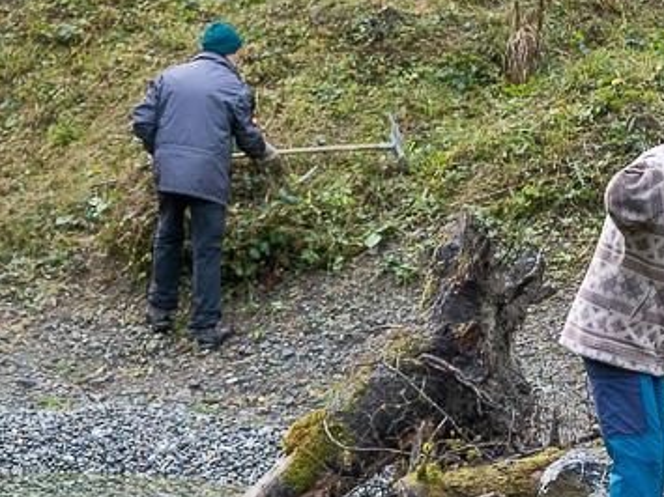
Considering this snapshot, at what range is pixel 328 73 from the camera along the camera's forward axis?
14.8 m

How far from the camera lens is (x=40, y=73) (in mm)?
15780

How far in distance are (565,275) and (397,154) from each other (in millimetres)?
1723

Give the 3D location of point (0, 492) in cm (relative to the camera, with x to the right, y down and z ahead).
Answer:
(-160, 118, 1034)

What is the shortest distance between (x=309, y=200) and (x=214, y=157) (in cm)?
111

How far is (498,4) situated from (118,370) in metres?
4.71

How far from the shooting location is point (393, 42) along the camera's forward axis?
49.4 feet

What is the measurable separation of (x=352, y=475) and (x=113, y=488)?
1666 millimetres

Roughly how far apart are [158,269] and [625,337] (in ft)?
21.0

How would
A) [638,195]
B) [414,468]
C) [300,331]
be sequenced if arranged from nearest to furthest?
[638,195] → [414,468] → [300,331]

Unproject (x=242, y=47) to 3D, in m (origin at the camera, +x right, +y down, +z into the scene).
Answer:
(-0.62, -1.39, 14.88)

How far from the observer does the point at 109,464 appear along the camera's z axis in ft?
35.5

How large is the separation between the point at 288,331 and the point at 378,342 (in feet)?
2.81

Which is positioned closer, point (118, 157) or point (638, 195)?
point (638, 195)

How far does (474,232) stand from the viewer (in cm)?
934

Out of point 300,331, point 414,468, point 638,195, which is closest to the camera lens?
point 638,195

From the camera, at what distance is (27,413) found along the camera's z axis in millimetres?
11721

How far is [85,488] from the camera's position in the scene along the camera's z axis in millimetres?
10427

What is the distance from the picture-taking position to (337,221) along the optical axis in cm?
1340

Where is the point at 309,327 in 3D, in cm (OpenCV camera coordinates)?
(-13, 47, 1260)

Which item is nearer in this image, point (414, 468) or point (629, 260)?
point (629, 260)

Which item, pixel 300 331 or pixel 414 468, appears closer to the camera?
pixel 414 468

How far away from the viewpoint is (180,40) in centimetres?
1551
